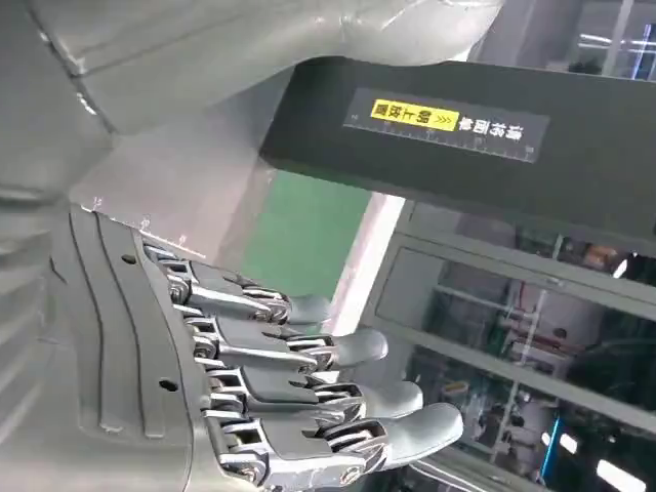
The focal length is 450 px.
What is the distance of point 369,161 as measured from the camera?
1.525 ft

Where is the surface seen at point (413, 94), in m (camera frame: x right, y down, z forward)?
(0.092, -0.161, 0.464)

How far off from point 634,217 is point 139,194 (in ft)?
1.401

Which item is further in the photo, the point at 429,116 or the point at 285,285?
the point at 285,285

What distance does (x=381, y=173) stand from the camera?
45.5 centimetres

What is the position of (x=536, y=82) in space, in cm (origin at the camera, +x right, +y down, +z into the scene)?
(20.2, -15.9, 41.3)

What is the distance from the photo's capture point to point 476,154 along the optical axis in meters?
0.419

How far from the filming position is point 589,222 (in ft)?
1.179

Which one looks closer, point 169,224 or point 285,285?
point 169,224

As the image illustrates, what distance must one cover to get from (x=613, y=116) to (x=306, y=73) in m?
0.332

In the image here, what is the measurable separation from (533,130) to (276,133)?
28.2cm

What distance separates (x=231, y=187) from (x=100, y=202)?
148 millimetres

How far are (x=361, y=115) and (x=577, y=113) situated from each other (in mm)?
216

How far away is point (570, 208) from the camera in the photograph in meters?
0.369

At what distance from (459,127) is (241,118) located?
0.232 m

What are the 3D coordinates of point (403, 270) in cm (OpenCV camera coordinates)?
(49.3, 15.6, 284.6)

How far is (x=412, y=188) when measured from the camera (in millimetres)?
437

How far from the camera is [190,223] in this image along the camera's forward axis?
0.468 m

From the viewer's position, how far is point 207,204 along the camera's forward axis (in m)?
0.481

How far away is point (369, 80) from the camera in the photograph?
49.2 cm
